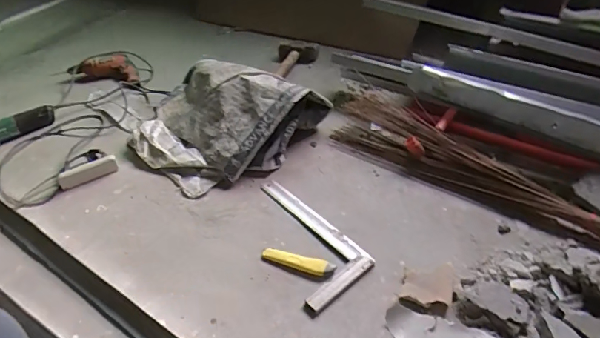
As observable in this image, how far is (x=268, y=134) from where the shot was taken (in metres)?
1.041

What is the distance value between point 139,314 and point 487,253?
26.61 inches

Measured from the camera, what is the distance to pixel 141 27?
67.13 inches

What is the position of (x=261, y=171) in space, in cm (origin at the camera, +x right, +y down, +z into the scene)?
(-9.6, 0.7, 106.1)

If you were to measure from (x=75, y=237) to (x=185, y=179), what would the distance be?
275 mm

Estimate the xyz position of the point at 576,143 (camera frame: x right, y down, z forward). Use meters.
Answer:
(0.612, -0.057, 0.929)

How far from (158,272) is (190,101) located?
0.532 metres

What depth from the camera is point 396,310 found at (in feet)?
2.453

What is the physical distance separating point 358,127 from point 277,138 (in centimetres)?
24.0

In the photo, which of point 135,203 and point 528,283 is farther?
point 135,203

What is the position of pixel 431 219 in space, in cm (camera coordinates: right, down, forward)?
(28.6, 10.9, 91.5)

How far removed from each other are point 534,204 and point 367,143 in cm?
40.8

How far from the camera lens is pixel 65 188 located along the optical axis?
3.508ft

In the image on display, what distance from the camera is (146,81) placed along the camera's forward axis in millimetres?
1468

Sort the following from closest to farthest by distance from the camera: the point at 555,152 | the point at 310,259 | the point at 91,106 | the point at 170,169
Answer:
the point at 310,259 < the point at 555,152 < the point at 170,169 < the point at 91,106

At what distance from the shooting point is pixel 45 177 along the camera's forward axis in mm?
1077

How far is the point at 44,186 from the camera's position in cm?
105.4

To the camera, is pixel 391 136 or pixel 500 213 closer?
pixel 500 213

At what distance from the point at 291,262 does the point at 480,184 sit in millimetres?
458

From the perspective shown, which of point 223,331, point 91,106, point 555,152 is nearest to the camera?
point 223,331

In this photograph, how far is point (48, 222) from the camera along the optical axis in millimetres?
986

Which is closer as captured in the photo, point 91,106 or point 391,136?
point 391,136

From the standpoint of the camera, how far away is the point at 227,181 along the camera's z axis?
1042mm
